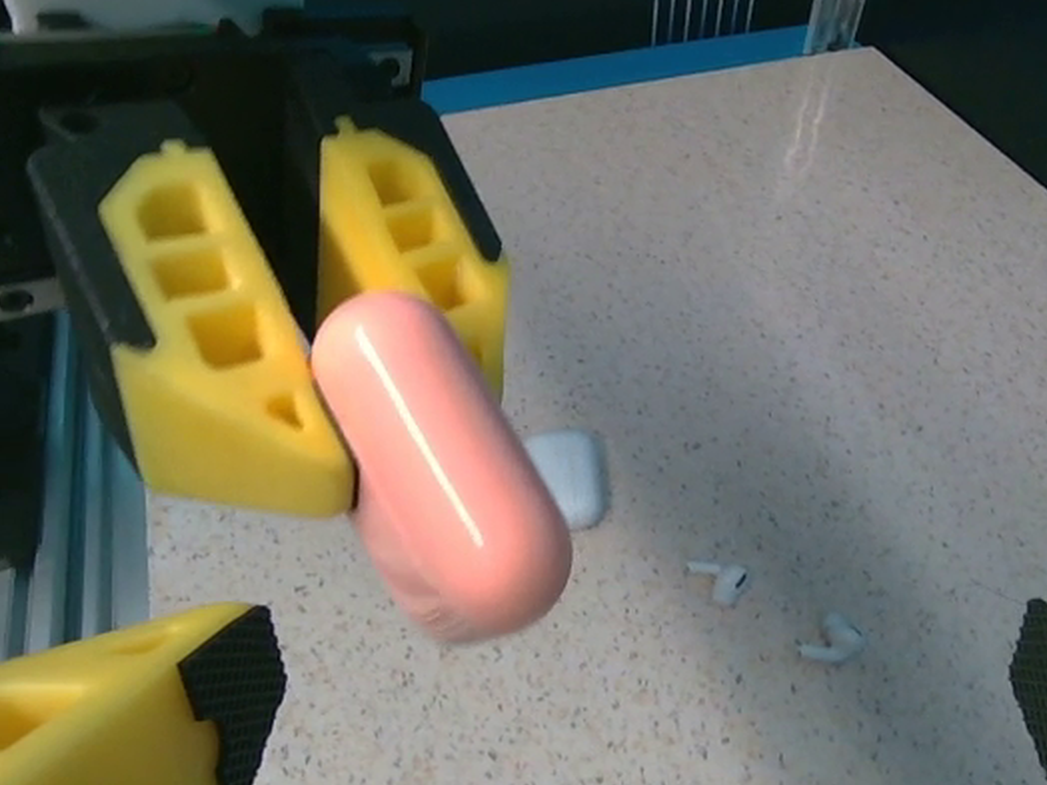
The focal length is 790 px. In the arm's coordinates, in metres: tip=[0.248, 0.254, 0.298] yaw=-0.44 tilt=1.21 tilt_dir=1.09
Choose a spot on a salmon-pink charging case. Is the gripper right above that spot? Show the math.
Salmon-pink charging case: at (460, 524)
Going straight down, the gripper lands: below the image
Error right in the image ≈ -0.026 m
Error up in the image ≈ 0.023 m
Image right, in the arm's axes = (cos(yaw), sin(yaw)) = (cos(-0.44), sin(-0.44)) = (0.905, -0.426)
Image up, in the arm's axes = (-sin(yaw), cos(yaw)) = (0.426, 0.905)
Move = error right × image right + error up × image up = -0.026 × (0.905, -0.426) + 0.023 × (0.426, 0.905) = (-0.014, 0.032) m
Target = tip + move = (0.248, 0.254) + (-0.014, 0.032) = (0.234, 0.286) m
Distance to move = √((-0.014)² + 0.032²) = 0.035 m
Lined up (within 0.02 m)? 0.035 ≥ 0.02, so no
